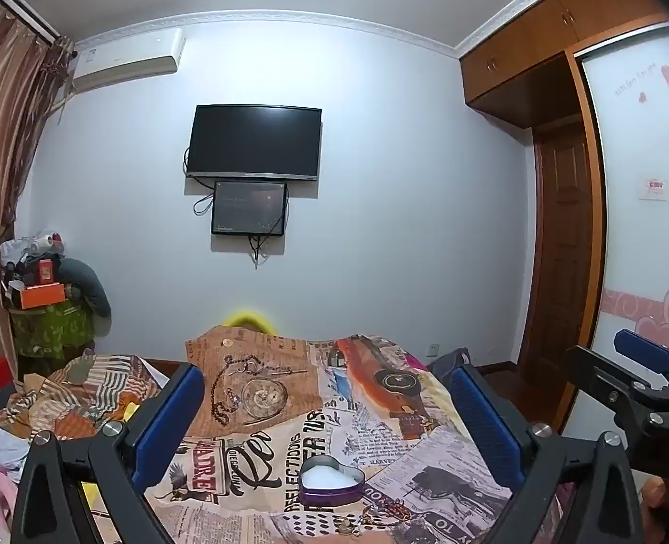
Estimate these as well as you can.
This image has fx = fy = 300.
1. Tell me whether the newspaper-print cloth located at (x=279, y=434) is closer to the camera than the purple heart-shaped tin located at (x=332, y=483). Reply YES or NO.
NO
2. Tell me whether the spot at (x=237, y=359) is closer to the camera than the spot at (x=321, y=167). Reply YES or NO.
YES
3. Tell me whether the spot at (x=414, y=395) is closer to the camera than the TV located at (x=255, y=142). Reply YES or NO.
YES
4. Tell me whether the spot at (x=214, y=359) is closer to the camera than the spot at (x=409, y=356). Reply YES or NO.
YES
5. Tell me whether the spot at (x=301, y=406) is closer to the camera than the spot at (x=121, y=342). Reply YES or NO.
YES
